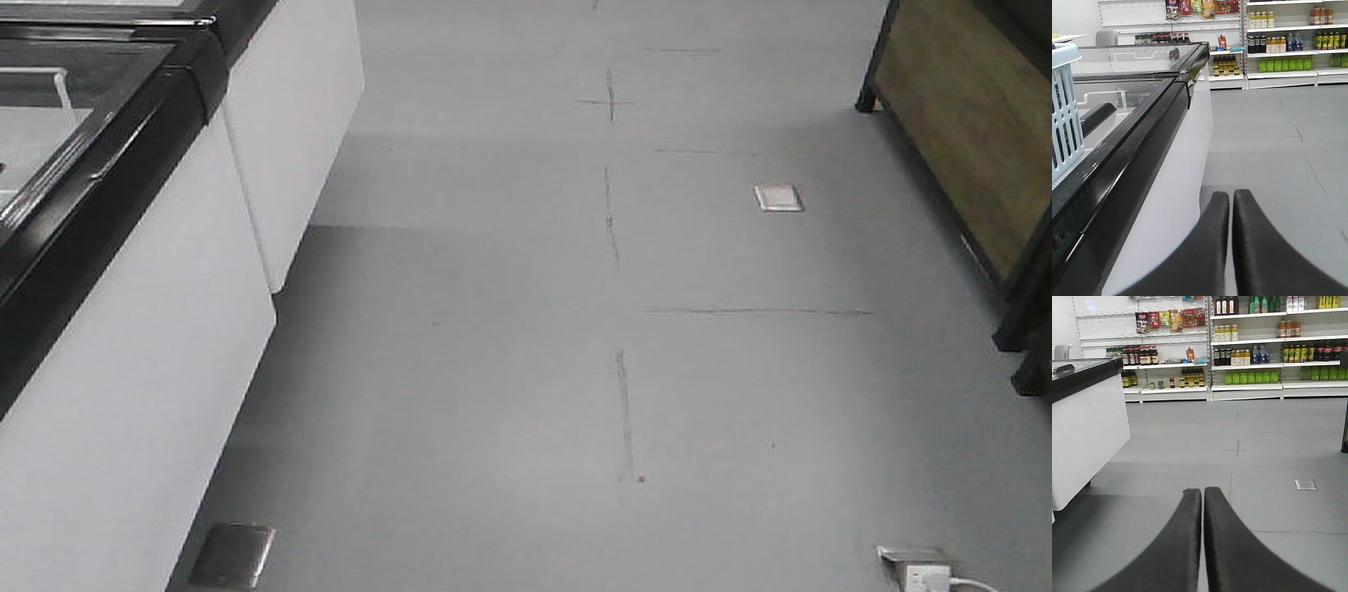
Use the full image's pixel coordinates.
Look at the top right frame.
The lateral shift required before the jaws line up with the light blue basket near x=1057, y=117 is two hundred one millimetres to the left.
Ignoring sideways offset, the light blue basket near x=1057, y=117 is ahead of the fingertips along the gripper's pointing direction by two hundred forty-eight millimetres.
